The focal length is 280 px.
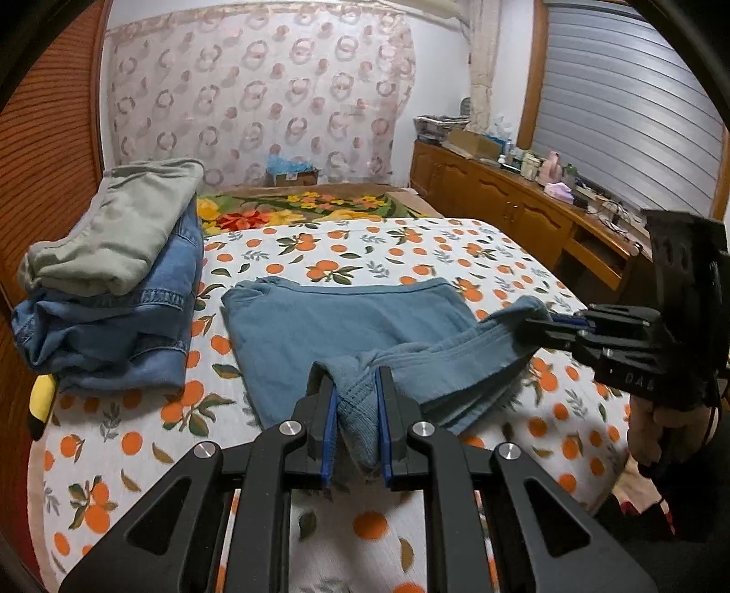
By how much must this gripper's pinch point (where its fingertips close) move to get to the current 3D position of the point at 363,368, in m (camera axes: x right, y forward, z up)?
(0.002, -0.010, 0.008)

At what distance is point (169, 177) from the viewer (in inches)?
8.79

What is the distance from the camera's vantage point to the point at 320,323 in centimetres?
24.4

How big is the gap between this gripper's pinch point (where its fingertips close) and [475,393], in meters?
0.07

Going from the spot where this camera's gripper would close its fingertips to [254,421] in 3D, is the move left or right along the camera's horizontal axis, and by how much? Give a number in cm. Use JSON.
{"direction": "left", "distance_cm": 7.1}

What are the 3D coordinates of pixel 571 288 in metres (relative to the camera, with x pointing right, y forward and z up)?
(1.193, 1.243, 0.099)

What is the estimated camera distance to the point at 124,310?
13.9 cm

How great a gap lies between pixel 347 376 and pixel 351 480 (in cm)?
8.6

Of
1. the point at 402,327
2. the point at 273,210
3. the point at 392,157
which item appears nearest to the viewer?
the point at 402,327

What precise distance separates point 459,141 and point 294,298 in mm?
1906

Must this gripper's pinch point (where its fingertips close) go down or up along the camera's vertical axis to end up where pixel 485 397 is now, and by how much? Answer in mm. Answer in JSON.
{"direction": "down", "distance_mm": 21}

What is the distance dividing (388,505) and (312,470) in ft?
0.36

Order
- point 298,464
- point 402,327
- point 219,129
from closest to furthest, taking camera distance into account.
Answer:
1. point 298,464
2. point 402,327
3. point 219,129

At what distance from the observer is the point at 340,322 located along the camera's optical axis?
9.71 inches

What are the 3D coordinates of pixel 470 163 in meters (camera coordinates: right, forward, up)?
(0.709, 1.525, 0.906)

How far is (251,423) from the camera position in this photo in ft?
0.56

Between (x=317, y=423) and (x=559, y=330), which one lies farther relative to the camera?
(x=559, y=330)

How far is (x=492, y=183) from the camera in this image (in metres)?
1.41

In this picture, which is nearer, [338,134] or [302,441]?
[302,441]

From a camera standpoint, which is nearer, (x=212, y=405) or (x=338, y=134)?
(x=212, y=405)

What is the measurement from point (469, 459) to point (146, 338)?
21.8 centimetres

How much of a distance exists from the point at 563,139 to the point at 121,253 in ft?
6.84

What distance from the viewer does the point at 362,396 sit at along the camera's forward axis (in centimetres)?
10.9

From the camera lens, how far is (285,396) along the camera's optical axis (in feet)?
0.59

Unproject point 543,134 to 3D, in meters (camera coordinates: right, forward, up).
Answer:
(1.245, 1.323, 1.156)

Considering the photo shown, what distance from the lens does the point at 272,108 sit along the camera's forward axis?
151.2cm

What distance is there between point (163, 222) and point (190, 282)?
0.06m
